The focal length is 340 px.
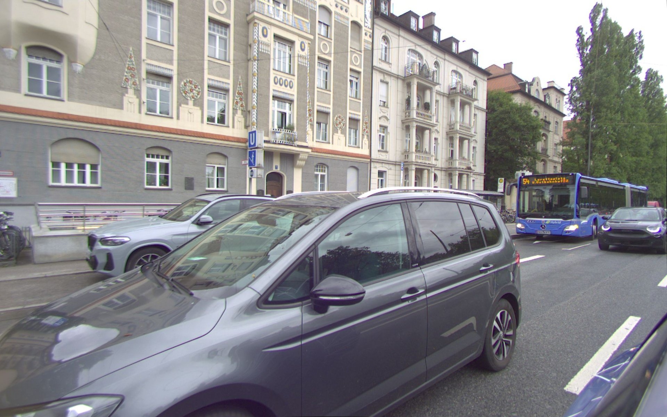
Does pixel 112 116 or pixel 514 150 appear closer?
pixel 112 116

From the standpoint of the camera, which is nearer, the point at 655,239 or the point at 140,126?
the point at 655,239

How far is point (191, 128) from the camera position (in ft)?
63.2

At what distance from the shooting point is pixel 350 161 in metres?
27.4

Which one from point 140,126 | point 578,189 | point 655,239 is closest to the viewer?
point 655,239

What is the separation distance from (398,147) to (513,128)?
22989 millimetres

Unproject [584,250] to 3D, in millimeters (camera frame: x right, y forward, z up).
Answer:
(8611, 11626, -1487)

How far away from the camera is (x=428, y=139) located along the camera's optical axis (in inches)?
1344

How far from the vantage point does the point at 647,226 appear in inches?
437

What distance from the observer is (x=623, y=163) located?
45783 mm

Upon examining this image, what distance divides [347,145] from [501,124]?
78.6 ft

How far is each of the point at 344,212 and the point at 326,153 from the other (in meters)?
23.7

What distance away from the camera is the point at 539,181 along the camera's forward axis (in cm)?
1549

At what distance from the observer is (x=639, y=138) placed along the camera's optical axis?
5100cm

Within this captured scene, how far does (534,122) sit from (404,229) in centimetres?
4209

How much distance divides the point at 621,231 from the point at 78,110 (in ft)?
73.7

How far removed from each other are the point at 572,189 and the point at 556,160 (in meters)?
53.1

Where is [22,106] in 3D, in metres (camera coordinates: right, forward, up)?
(-13.03, 14.67, 4.02)

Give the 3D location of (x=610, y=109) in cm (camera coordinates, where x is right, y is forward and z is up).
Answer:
(3471, 4257, 1128)

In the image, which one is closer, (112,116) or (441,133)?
(112,116)

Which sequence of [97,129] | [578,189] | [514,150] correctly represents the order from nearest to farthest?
[578,189]
[97,129]
[514,150]

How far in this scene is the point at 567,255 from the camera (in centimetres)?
1046

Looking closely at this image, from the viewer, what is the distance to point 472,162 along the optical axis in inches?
1482
